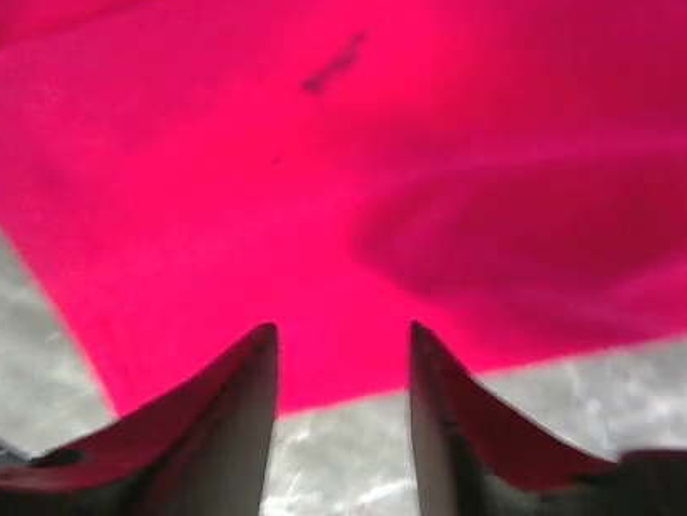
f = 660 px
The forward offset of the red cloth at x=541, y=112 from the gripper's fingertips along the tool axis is 34 mm.
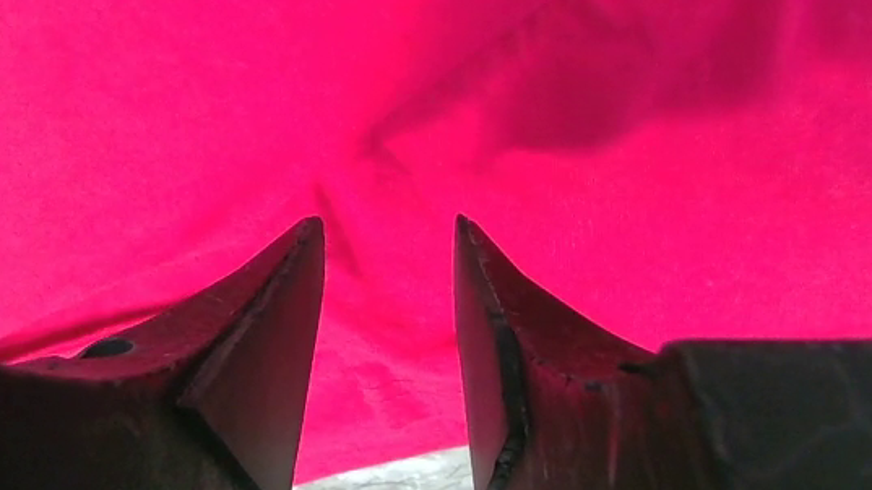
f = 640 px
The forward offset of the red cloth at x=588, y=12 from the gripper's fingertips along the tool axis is 34 mm.
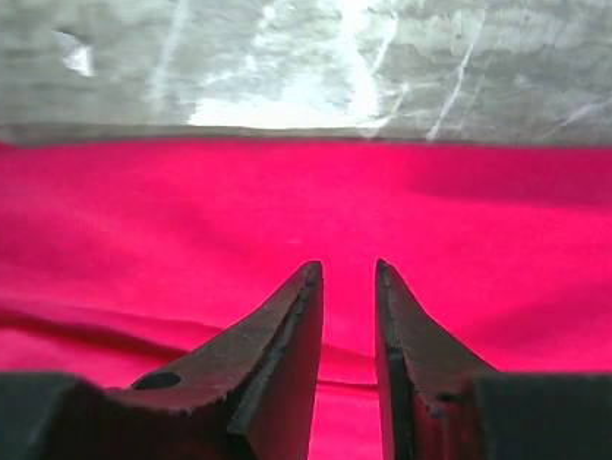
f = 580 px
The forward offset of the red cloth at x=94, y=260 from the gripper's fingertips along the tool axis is 36 mm.
